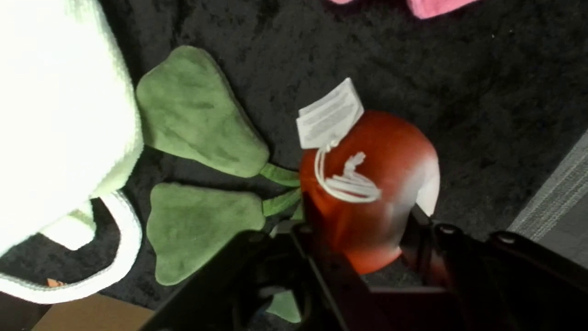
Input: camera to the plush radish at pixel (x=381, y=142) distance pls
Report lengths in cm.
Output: The camera is 14.7cm from the plush radish at pixel (x=381, y=142).
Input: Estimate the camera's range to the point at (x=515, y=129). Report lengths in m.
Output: The camera is 0.192m from the point at (x=515, y=129).
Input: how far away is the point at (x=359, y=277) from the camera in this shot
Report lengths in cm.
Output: 9.3cm or so.
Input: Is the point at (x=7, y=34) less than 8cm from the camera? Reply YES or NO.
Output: NO
